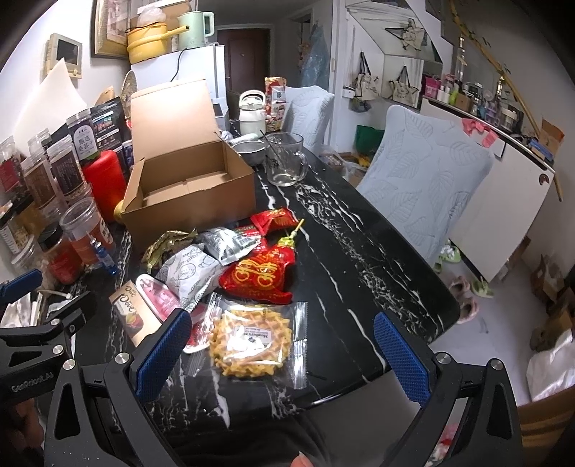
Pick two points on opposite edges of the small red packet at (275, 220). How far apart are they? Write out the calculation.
Real span ≈ 7.0 cm
Edge pixels: (255, 226), (294, 215)
Span in the image = √((294 - 255)² + (226 - 215)²) = 41 px
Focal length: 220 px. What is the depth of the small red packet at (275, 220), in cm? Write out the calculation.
Distance from the camera = focal length × real span / span in the image = 220 × 7.0 / 41 = 37.6 cm
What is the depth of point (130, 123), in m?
0.417
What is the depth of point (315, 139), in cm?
76.3
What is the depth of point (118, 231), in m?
0.384
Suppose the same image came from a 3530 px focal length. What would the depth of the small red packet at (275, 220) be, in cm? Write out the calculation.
Distance from the camera = focal length × real span / span in the image = 3530 × 7.0 / 41 = 602.7 cm
